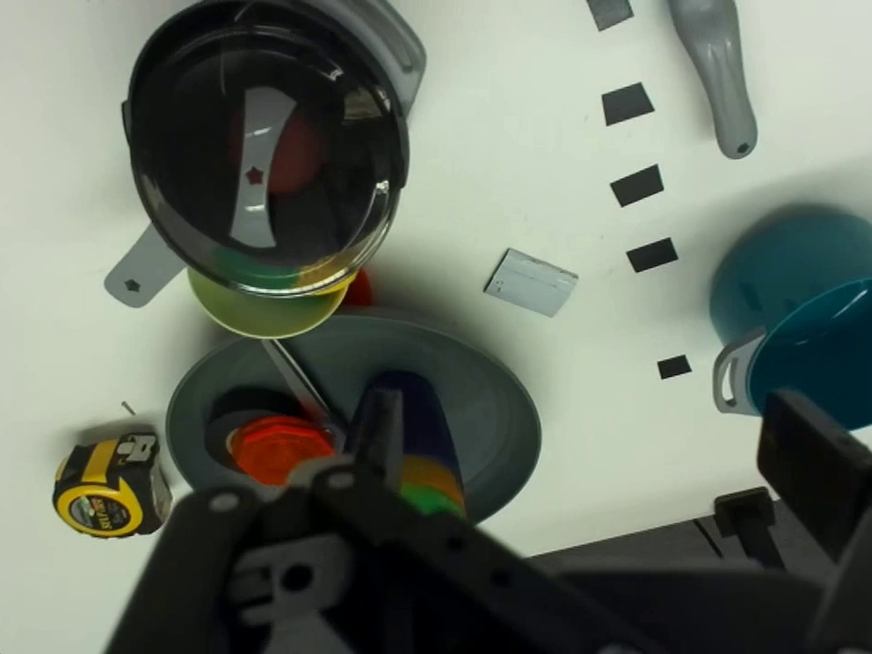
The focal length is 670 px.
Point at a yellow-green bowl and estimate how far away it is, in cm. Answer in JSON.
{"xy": [260, 318], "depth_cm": 34.2}
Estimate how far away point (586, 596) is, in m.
0.083
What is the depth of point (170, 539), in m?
0.100
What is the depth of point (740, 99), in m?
0.336
